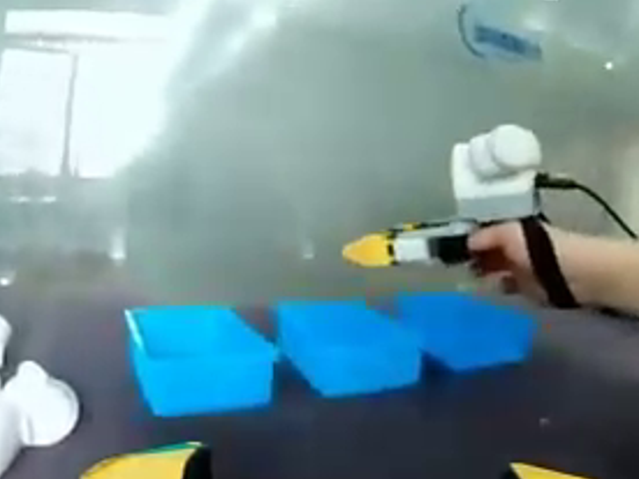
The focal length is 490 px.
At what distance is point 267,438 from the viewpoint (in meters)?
0.361

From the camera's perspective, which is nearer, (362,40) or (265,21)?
(265,21)

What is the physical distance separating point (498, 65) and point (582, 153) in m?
0.335

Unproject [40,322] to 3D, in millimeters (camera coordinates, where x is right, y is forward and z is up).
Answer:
(-372, 570, -107)

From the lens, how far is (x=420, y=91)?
844 millimetres

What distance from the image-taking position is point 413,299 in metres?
0.644

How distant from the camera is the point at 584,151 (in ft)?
3.443

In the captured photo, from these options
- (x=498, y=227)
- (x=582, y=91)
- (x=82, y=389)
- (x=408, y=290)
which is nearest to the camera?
(x=498, y=227)

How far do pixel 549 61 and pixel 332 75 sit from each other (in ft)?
1.792

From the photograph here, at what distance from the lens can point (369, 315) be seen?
1.899 feet

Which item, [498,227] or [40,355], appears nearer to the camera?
[498,227]

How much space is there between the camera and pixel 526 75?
3.094ft

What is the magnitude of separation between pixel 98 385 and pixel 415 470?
0.985 feet

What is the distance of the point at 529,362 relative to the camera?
549 millimetres

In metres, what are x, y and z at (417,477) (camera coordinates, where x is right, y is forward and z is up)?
(0.067, 0.311, -0.167)

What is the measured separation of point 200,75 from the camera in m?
0.691

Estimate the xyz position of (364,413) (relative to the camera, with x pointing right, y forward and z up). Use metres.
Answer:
(0.038, 0.414, -0.153)

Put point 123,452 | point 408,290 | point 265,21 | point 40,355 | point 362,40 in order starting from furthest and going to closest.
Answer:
1. point 408,290
2. point 362,40
3. point 265,21
4. point 40,355
5. point 123,452

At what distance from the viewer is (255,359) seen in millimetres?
404

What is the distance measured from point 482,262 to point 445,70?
57.9 centimetres

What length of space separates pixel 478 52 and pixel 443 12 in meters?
0.108

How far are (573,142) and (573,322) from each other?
0.509 m

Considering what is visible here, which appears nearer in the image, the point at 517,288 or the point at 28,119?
the point at 517,288
